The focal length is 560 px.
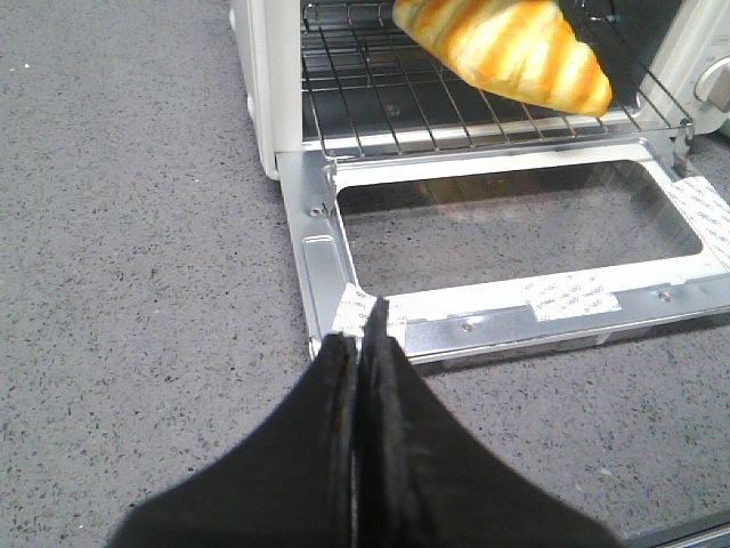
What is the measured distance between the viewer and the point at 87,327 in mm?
316

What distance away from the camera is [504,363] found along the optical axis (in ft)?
1.05

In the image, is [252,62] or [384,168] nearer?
[252,62]

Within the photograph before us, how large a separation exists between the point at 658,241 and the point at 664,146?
0.237 feet

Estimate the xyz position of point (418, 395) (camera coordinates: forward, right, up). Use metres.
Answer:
(0.091, 0.008, -0.024)

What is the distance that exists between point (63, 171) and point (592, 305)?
0.36 metres

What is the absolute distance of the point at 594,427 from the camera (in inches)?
11.71

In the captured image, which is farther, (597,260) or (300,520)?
(597,260)

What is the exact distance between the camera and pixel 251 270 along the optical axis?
13.87 inches

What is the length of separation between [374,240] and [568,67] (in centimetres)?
16.2

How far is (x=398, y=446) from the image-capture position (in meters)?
0.07

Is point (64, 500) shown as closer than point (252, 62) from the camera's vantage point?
Yes

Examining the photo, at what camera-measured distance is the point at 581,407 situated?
30.5 centimetres

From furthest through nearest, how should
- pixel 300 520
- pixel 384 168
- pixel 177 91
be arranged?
pixel 177 91 > pixel 384 168 > pixel 300 520

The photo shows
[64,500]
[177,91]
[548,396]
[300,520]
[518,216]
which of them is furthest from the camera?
[177,91]

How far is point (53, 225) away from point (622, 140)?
39.5 cm

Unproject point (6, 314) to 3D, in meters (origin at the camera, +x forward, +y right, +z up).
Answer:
(0.318, -0.203, -0.037)

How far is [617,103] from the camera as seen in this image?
42.4 cm

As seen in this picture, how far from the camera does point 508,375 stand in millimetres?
315

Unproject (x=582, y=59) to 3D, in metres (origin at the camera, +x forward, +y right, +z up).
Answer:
(0.348, 0.134, 0.116)

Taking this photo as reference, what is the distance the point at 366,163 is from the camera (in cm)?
36.8

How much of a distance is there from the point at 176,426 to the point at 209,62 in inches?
13.58

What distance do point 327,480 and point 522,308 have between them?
25.5 centimetres
